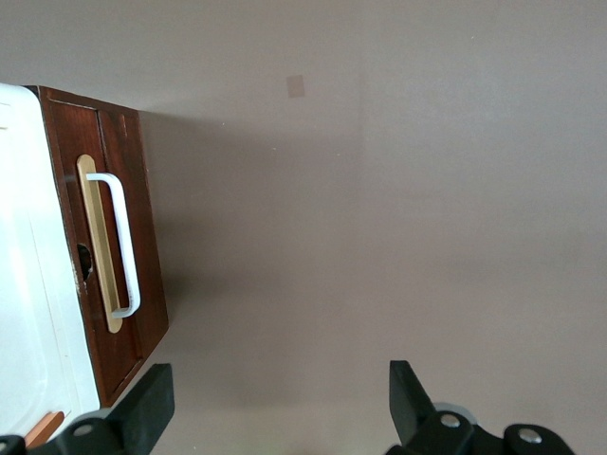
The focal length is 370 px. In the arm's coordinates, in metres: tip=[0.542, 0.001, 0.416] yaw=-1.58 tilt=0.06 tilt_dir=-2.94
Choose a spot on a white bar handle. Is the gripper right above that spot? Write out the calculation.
White bar handle: pixel (110, 179)
Where the gripper would land: (293, 208)
Gap right in the image ≈ -0.195 m
Gap up in the image ≈ 0.057 m
Image right, in the arm's axes = (cos(yaw), sin(yaw)) = (cos(-1.58), sin(-1.58)) = (-0.009, -1.000)
Image up, in the arm's axes = (-sin(yaw), cos(yaw)) = (1.000, -0.009)
Move = gap right * image right + gap up * image up = -0.195 * (-0.009, -1.000) + 0.057 * (1.000, -0.009) = (0.059, 0.194) m
New position = tip + move = (0.542, 0.001) + (0.059, 0.194) = (0.601, 0.195) m
Length of the move = sqrt(0.059^2 + 0.194^2) = 0.203 m
Lined up (within 0.02 m)? 0.203 >= 0.02, so no
